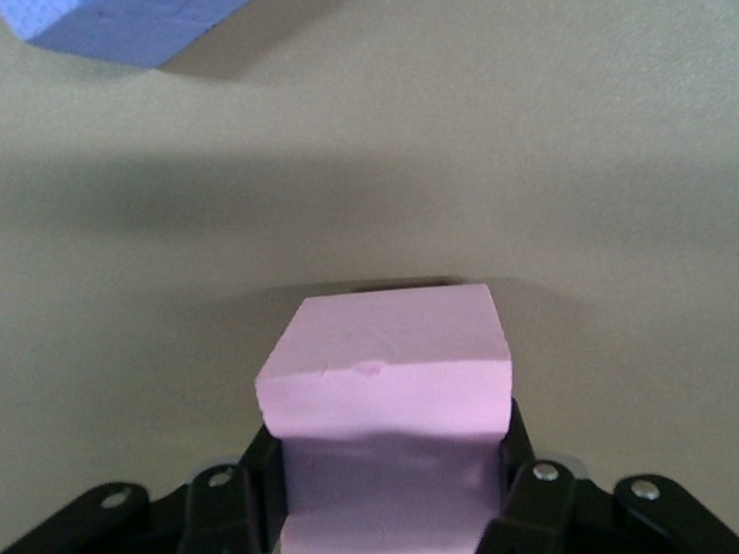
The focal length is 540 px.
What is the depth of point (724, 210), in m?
0.19
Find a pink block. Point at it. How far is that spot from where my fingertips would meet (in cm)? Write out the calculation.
Where the fingertips would meet: pixel (397, 419), depth ~ 16.4 cm
Pink block: pixel (384, 387), depth ~ 12.3 cm
Ahead = object depth - fingertip depth = 12.3 - 16.4 = -4.1 cm
Right of the fingertips ~ 0.0 cm
Down from the fingertips ~ -2.2 cm
Straight-line distance = sqrt(ahead**2 + right**2 + down**2) = sqrt((-4.1)**2 + 0.0**2 + (-2.2)**2) = 4.7 cm
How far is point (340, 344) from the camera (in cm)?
13.6
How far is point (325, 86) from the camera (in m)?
0.19
